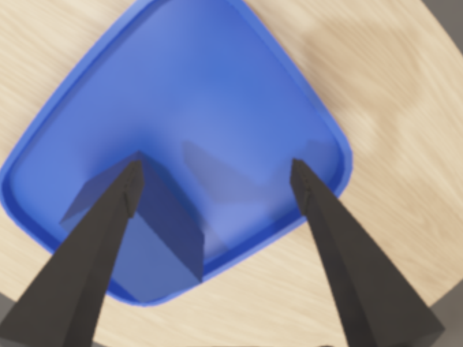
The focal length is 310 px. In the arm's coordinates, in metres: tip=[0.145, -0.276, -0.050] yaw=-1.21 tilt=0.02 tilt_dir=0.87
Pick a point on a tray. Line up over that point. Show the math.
Tray: at (183, 126)
Spot straight below the gripper: (217, 131)
Error right in the image: about -0.019 m
Error up in the image: about 0.004 m
Image right, in the arm's axes = (cos(yaw), sin(yaw)) = (cos(-1.21), sin(-1.21)) = (0.353, -0.936)
Image up, in the arm's axes = (-sin(yaw), cos(yaw)) = (0.936, 0.353)
Move = error right * image right + error up * image up = -0.019 * (0.353, -0.936) + 0.004 * (0.936, 0.353) = (-0.003, 0.019) m
Target = tip + move = (0.145, -0.276) + (-0.003, 0.019) = (0.142, -0.257) m
Distance to move = sqrt((-0.003)^2 + 0.019^2) = 0.019 m
Lined up to begin with (within 0.02 m)? 0.019 < 0.02, so yes
